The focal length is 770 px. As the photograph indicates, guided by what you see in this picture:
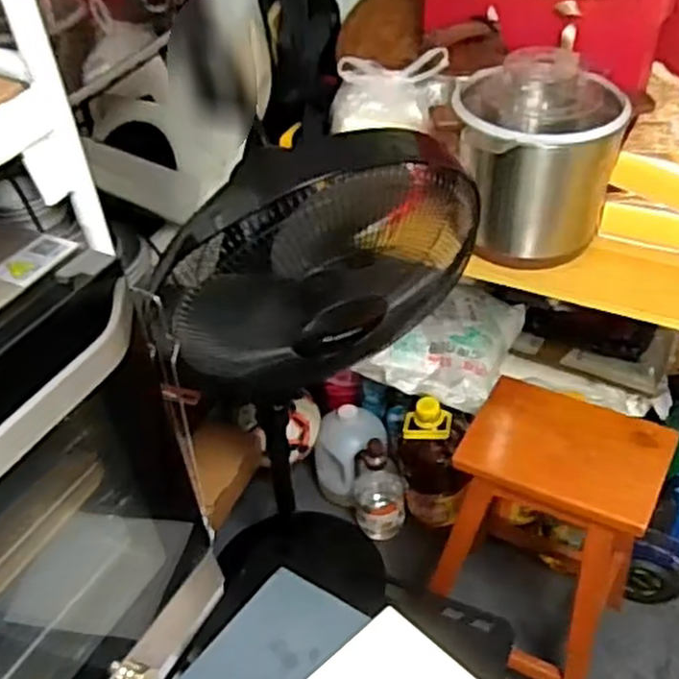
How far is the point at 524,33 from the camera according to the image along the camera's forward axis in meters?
1.485

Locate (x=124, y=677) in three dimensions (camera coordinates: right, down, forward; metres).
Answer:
(-0.249, 0.394, 0.843)

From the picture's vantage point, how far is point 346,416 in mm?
1760

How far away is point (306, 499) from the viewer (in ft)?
5.971

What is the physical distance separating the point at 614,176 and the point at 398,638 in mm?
832

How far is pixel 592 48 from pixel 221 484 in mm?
1019

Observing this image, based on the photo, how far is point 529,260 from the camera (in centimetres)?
135.0

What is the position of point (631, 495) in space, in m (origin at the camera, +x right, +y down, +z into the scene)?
(0.442, 0.239, 1.116)

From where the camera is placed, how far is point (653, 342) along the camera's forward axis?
1.753 meters

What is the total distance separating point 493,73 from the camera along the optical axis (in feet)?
4.219

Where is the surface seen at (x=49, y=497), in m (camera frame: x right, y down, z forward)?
(-0.287, 0.162, 0.764)

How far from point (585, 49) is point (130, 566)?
111.7cm

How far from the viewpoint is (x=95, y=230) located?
824mm

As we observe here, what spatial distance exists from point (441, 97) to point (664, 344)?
2.699 feet

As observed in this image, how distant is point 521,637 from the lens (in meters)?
1.559

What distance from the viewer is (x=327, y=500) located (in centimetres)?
180.0
